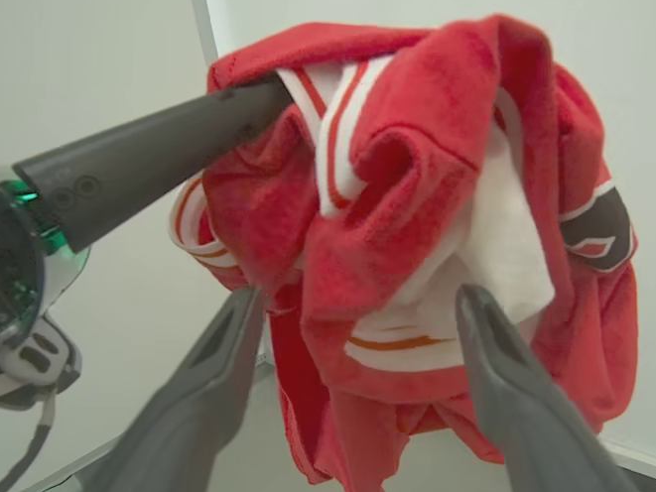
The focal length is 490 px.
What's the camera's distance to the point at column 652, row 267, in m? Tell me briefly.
Around 0.51 m.

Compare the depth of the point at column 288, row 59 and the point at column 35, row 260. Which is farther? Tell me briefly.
The point at column 288, row 59, by depth.

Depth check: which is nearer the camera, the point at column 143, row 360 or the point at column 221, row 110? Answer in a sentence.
The nearer one is the point at column 221, row 110.

